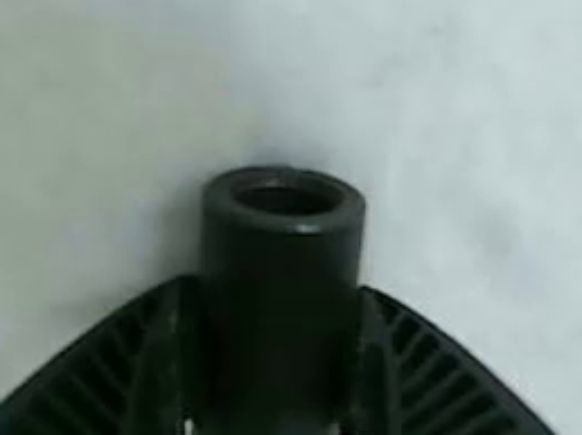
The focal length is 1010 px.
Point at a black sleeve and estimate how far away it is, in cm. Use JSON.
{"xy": [280, 271], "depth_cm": 12.4}
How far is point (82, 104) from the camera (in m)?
0.140
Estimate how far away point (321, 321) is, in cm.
12.9
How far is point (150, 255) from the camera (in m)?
0.151
